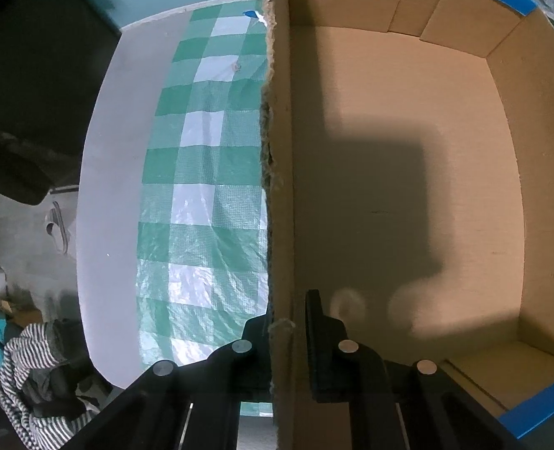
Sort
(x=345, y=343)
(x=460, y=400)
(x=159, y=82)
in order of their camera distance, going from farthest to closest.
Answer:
1. (x=159, y=82)
2. (x=345, y=343)
3. (x=460, y=400)

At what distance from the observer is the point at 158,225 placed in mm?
181

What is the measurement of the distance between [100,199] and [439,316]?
0.974 feet

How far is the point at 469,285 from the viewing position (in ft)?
0.514

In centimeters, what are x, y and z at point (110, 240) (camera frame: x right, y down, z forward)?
(-14.2, 1.3, 18.4)

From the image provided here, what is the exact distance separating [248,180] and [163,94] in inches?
4.59

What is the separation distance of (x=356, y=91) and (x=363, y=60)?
0.036m

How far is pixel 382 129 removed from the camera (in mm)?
170

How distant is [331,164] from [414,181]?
63 millimetres

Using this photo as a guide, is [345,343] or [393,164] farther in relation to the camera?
[393,164]

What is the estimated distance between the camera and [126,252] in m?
0.182

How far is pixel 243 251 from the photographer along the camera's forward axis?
0.174 m

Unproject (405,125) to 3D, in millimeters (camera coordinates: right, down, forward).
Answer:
(98, -77, 168)

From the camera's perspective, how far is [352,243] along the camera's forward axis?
16.7cm

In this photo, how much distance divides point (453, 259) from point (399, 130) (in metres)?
0.107

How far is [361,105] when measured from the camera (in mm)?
172

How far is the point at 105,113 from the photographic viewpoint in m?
0.194

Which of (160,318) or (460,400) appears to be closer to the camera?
(460,400)

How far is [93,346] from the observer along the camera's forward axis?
18.1 cm

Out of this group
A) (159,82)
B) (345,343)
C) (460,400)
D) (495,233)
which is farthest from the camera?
(159,82)

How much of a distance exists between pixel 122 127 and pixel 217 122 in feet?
0.315

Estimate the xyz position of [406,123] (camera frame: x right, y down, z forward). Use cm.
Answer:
(9.8, -7.9, 16.8)

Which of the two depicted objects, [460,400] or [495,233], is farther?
[495,233]
